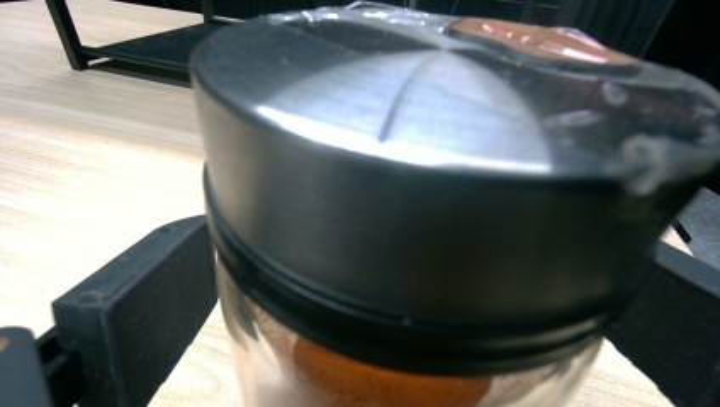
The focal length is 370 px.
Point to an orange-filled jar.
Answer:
[440,255]

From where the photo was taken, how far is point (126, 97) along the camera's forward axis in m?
0.36

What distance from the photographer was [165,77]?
1.358ft
